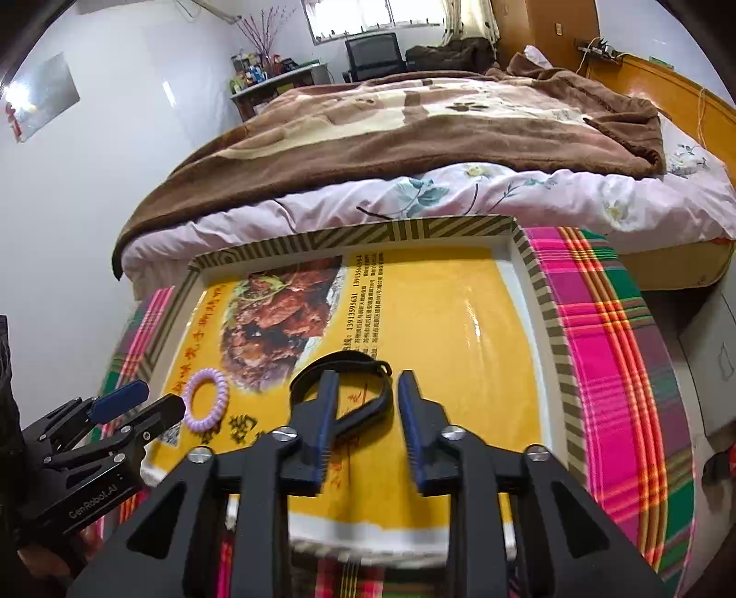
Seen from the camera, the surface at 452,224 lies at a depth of 22 cm.
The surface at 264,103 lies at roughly 180 cm from the camera.
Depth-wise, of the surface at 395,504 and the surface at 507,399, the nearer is the surface at 395,504.
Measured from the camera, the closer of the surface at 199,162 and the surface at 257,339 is the surface at 257,339.
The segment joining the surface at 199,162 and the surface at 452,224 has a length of 73 cm.
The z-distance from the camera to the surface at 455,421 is 15 cm.
